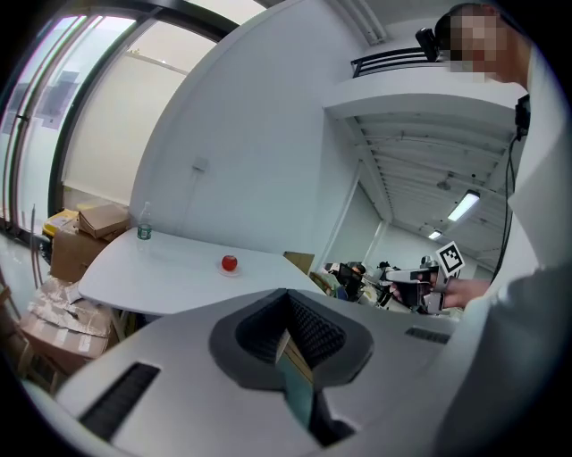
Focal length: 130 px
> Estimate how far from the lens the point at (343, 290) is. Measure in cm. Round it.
146 cm
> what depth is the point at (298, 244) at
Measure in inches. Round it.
60 in
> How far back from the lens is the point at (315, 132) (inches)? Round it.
46 in
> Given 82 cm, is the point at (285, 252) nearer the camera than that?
no
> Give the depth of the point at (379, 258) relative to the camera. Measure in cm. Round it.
427 cm
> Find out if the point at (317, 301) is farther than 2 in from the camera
yes
